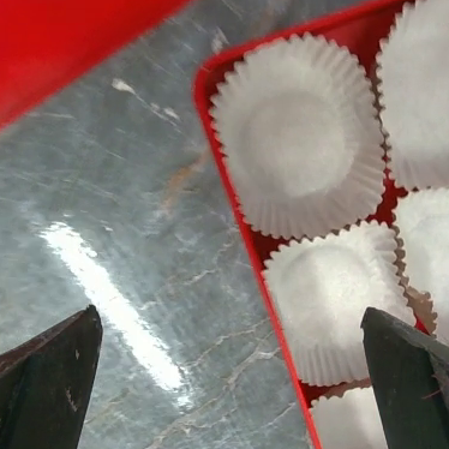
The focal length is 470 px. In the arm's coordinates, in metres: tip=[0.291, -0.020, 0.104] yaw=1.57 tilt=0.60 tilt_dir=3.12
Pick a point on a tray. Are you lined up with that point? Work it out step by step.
Tray: at (357, 28)
Where the gripper would land if lowered straight down: (228, 247)
Gap right in the image: about 0.058 m
Gap up in the image: about 0.101 m
Image right, in the arm's axes = (cos(yaw), sin(yaw)) = (cos(1.57), sin(1.57)) = (0.001, 1.000)
Image up, in the arm's axes = (-sin(yaw), cos(yaw)) = (-1.000, 0.001)
Move = gap right * image right + gap up * image up = 0.058 * (0.001, 1.000) + 0.101 * (-1.000, 0.001) = (-0.101, 0.058) m
Target = tip + move = (0.291, -0.020) + (-0.101, 0.058) = (0.190, 0.038) m
Length of the move = sqrt((-0.101)^2 + 0.058^2) = 0.116 m
Lined up (within 0.02 m)? 0.116 >= 0.02, so no
